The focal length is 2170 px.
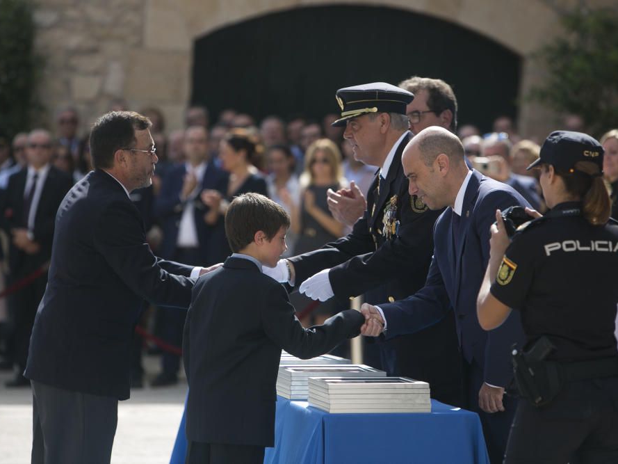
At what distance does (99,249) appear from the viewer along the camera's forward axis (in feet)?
27.9

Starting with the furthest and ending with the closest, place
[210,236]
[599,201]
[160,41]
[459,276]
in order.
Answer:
1. [160,41]
2. [210,236]
3. [459,276]
4. [599,201]

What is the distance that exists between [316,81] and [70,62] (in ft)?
10.6

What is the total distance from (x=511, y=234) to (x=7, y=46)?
623 inches

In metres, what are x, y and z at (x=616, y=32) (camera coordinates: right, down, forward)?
(3.40, -2.20, 24.01)

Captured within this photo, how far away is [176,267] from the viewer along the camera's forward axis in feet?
32.9

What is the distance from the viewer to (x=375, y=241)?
10368 mm

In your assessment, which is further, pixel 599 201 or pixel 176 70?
pixel 176 70

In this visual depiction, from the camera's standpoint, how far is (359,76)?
1008 inches

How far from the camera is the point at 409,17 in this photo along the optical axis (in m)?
25.5

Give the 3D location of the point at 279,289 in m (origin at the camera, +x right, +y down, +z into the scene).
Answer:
(-0.11, 0.21, 7.85)

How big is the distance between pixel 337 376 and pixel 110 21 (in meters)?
15.6

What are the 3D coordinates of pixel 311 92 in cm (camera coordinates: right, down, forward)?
(2, -162, 2533)

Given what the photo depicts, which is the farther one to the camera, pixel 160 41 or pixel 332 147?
pixel 160 41

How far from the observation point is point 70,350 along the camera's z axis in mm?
8437

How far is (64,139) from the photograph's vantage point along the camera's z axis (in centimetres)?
2173

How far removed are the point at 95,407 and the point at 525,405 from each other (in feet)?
7.09

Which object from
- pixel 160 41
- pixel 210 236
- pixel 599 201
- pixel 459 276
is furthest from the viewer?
pixel 160 41

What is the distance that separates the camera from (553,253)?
6868 mm

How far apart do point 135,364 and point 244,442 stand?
34.6 ft

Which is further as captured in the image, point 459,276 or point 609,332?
point 459,276

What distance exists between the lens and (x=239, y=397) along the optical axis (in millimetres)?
7709

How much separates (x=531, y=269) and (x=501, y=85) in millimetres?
19272
